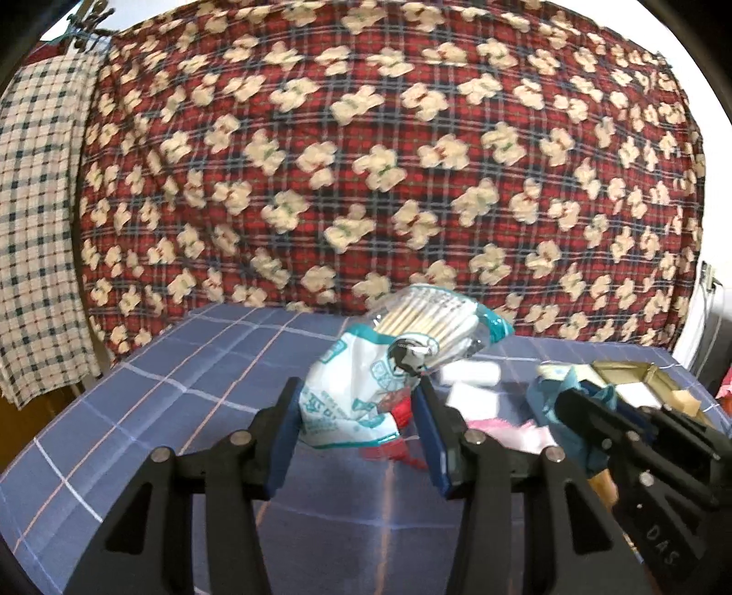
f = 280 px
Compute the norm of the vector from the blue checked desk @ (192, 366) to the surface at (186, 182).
Approx. 34.4cm

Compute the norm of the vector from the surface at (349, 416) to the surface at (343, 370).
Approx. 1.9cm

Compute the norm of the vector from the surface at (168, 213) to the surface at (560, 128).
Approx. 78.1cm

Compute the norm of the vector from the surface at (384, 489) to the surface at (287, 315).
Approx. 35.9cm

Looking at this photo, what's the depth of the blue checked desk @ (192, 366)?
Approx. 30.7cm

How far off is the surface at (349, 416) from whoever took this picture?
Approx. 10.0cm

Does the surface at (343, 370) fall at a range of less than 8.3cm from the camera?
No

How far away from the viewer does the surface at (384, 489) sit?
Approx. 18.5cm

